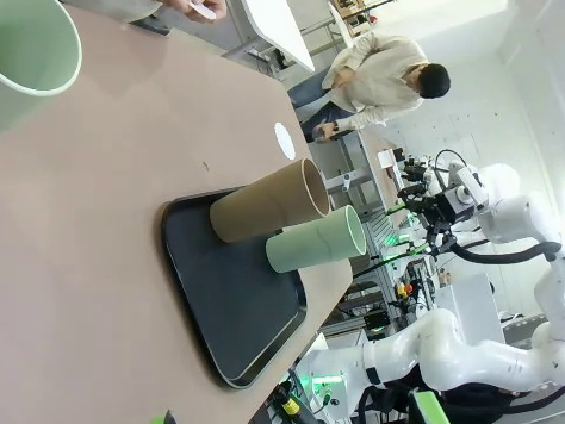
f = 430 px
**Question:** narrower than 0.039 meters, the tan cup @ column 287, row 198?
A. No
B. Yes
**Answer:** A. No

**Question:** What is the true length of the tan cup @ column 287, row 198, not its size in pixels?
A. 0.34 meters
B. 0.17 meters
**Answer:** B. 0.17 meters

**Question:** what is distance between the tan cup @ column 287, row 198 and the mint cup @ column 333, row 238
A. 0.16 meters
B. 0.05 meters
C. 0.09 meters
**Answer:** A. 0.16 meters

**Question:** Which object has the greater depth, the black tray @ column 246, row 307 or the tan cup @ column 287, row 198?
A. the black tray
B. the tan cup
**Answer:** A. the black tray

